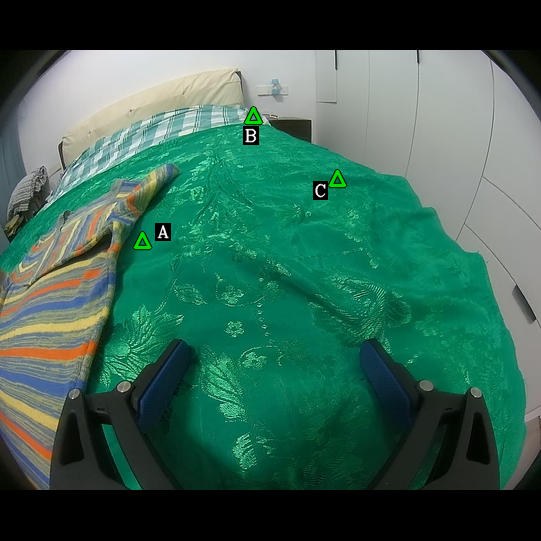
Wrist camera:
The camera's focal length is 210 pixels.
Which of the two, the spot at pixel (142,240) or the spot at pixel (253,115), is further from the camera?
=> The spot at pixel (253,115)
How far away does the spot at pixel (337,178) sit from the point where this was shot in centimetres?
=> 20.3 cm
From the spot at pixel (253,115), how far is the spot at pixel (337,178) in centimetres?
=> 121.4 cm
